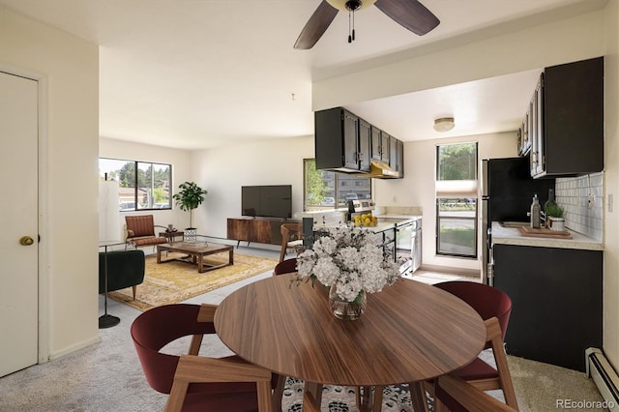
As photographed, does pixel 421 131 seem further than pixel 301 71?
Yes

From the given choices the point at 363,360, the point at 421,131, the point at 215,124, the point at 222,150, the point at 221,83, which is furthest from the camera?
the point at 222,150

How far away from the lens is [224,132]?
20.5 ft

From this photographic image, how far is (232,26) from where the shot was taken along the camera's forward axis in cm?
232

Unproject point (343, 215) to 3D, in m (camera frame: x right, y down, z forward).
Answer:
(0.50, 0.13, 4.45)

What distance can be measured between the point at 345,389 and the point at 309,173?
5137mm

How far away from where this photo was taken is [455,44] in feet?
8.24

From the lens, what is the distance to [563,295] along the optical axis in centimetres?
223

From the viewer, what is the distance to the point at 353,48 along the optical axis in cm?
261

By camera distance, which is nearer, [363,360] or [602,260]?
[363,360]

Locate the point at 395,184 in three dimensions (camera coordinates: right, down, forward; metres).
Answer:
(1.56, -0.40, 5.50)

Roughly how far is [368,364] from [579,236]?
8.30ft

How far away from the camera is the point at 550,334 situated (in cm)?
227

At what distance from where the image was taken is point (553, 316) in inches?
89.0

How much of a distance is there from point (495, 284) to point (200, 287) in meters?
3.51

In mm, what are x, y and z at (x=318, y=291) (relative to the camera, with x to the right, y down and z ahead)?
(51, 474, 1678)

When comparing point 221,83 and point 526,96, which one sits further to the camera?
point 221,83

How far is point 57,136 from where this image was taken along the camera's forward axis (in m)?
2.35

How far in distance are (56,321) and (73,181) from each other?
110cm

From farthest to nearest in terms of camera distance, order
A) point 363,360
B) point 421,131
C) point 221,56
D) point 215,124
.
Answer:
point 215,124
point 421,131
point 221,56
point 363,360

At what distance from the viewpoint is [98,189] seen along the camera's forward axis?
2645 millimetres

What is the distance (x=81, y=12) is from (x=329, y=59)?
1923 mm

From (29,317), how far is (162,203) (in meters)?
5.83
